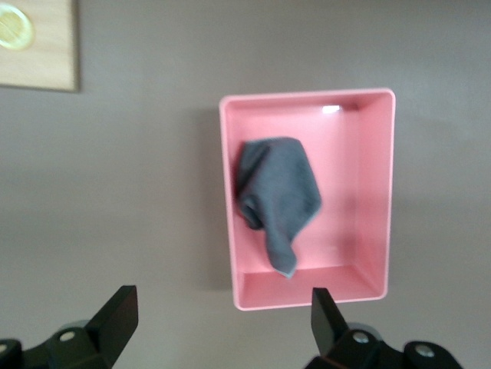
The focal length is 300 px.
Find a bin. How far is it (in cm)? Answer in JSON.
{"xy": [361, 200], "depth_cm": 52.0}
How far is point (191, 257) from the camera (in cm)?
54.2
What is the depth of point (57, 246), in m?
0.53
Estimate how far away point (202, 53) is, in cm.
47.6
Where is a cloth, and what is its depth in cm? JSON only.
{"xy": [277, 192], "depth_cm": 49.5}
